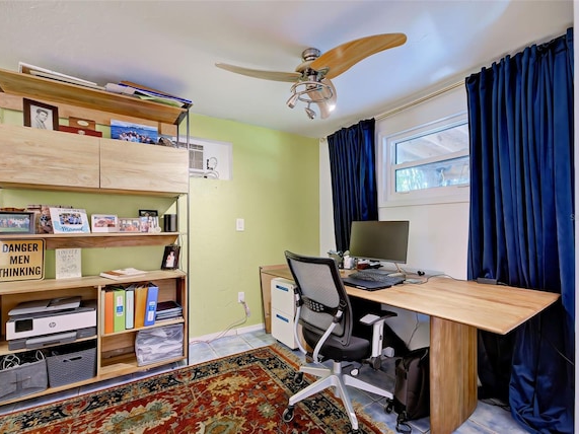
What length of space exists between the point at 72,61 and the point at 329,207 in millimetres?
2639

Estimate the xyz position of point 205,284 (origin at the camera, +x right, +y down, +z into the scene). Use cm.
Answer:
(-82, 66, 273)

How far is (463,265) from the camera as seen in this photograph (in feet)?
6.91

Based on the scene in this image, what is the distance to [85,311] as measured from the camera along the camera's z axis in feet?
6.06

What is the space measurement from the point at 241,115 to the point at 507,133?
2.10 meters

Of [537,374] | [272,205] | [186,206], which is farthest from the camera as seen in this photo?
[272,205]

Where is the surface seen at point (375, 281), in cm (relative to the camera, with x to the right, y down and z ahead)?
(59, 45, 198)

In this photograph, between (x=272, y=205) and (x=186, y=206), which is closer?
(x=186, y=206)

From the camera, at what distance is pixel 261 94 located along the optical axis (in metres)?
2.30

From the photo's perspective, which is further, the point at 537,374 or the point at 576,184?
the point at 537,374

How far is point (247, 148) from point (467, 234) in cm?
214

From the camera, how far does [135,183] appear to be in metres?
2.02

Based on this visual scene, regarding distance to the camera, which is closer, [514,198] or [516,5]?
[516,5]

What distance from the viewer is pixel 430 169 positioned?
2410 millimetres

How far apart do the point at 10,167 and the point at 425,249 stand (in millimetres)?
2939

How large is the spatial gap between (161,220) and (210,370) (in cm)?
128

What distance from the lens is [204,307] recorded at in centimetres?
272

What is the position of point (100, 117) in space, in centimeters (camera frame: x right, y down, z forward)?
(-148, -78, 218)

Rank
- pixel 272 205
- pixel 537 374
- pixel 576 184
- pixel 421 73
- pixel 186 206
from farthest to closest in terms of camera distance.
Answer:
pixel 272 205
pixel 186 206
pixel 421 73
pixel 537 374
pixel 576 184

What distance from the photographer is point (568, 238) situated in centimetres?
153

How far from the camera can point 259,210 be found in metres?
3.07

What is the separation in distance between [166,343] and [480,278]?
230cm

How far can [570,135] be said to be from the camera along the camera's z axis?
1541 millimetres
